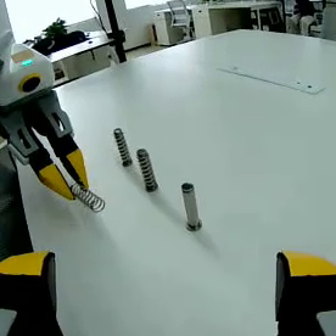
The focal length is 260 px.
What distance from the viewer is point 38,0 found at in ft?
11.01

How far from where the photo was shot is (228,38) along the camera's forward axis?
3.442 feet

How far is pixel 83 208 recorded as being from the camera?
1.070ft

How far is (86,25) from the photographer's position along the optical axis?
401.3cm

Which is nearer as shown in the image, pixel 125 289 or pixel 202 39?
pixel 125 289

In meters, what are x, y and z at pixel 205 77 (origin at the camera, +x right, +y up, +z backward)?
(0.100, 0.241, -0.651)

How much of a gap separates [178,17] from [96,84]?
408.9 cm

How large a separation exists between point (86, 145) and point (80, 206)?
0.544 ft

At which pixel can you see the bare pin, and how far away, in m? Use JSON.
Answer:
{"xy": [190, 206], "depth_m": 0.250}

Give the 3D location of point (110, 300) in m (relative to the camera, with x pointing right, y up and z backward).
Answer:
(-0.054, -0.127, -0.217)

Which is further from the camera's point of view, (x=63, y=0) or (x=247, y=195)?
(x=63, y=0)

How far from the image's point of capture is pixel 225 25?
142.90 inches

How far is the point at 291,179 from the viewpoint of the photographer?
0.30 m

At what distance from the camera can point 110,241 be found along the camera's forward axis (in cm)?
27.6

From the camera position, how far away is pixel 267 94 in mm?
502

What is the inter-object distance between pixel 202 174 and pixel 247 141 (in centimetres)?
9.8

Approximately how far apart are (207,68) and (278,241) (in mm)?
596

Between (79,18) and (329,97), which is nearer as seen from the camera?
(329,97)
